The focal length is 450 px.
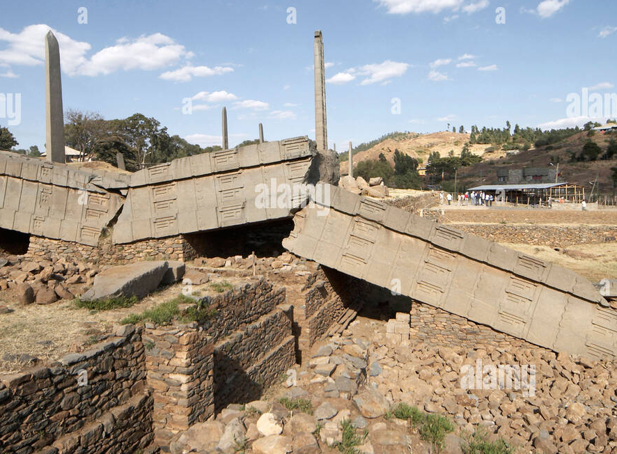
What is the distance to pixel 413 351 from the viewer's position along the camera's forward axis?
946 cm

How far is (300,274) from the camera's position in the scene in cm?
1004

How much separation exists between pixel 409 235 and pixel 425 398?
3.40 meters

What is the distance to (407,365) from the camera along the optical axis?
354 inches

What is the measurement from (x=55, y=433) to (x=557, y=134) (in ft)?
271

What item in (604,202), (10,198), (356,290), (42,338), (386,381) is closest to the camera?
(42,338)

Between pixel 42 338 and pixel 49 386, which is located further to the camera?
pixel 42 338

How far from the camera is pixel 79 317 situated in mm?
6495

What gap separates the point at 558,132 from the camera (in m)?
76.3

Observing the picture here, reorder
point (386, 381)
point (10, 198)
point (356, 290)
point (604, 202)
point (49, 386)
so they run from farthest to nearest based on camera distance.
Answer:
point (604, 202) → point (356, 290) → point (10, 198) → point (386, 381) → point (49, 386)

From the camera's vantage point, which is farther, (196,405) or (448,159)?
(448,159)

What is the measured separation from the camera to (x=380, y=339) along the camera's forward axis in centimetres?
1014

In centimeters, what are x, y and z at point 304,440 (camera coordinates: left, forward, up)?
(5, 508, -243)

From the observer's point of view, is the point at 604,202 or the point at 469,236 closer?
the point at 469,236

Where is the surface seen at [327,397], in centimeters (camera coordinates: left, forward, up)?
(-28, 658, -251)

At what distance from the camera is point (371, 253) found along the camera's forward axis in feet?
33.0

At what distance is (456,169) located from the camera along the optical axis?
5743 centimetres

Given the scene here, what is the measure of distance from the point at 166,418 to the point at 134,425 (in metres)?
0.44

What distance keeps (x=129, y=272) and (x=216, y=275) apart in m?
1.98

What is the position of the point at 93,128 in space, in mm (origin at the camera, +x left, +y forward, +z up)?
(16155, 33005, 7395)

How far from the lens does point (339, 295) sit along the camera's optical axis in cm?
1182

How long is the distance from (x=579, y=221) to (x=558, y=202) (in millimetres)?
10866

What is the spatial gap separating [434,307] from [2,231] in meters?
11.9
